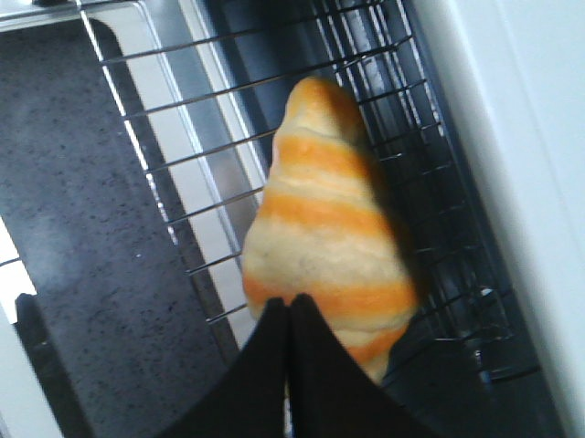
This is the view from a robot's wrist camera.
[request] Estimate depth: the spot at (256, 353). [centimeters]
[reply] 8.5 centimeters.
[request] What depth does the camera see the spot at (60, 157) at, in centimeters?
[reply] 22.9 centimeters.
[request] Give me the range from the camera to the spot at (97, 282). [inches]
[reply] 9.1 inches.
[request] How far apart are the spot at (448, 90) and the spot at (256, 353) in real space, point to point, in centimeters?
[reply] 6.7 centimeters.
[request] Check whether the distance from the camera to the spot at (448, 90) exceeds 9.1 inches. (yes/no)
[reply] No.
